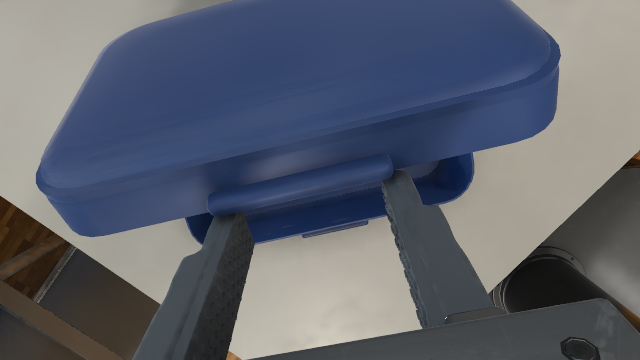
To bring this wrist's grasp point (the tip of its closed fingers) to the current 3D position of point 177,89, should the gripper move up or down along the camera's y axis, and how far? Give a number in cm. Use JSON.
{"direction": "up", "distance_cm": 5.0}

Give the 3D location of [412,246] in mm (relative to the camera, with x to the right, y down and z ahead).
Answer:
(25, 18, 104)

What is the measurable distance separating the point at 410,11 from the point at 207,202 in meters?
0.114

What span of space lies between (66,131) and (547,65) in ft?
0.599

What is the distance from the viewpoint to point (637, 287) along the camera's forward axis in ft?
2.669

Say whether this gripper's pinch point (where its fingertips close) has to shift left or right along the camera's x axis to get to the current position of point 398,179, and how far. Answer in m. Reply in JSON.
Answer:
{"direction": "right", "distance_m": 0.030}

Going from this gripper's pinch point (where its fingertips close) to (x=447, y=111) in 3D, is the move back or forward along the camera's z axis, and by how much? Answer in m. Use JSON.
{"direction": "back", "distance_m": 0.026}

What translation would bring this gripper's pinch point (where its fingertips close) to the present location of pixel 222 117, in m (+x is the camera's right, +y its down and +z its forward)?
(-0.033, -0.035, -0.016)

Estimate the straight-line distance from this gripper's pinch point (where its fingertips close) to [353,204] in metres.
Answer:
0.148

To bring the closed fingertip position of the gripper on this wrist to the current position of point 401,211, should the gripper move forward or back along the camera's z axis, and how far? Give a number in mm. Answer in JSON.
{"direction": "back", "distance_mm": 34}

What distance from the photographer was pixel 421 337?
6.3 cm

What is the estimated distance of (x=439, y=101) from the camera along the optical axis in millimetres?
128

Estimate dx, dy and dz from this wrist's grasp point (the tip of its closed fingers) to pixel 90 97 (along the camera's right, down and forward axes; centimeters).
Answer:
(-10.0, -4.9, 1.6)

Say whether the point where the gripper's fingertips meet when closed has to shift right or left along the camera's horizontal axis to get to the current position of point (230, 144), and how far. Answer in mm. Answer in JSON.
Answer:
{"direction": "left", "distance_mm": 29}

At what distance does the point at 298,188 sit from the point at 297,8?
0.100m

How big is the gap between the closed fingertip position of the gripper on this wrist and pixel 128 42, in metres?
0.140

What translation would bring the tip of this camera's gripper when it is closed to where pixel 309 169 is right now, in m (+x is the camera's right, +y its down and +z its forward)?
(-0.002, -0.016, -0.015)

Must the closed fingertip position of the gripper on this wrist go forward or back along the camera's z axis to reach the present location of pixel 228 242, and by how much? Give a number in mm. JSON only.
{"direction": "back", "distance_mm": 22}

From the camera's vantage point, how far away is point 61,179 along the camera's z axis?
0.455ft

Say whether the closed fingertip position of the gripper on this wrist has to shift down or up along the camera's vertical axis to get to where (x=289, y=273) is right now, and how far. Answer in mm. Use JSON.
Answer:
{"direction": "down", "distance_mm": 70}
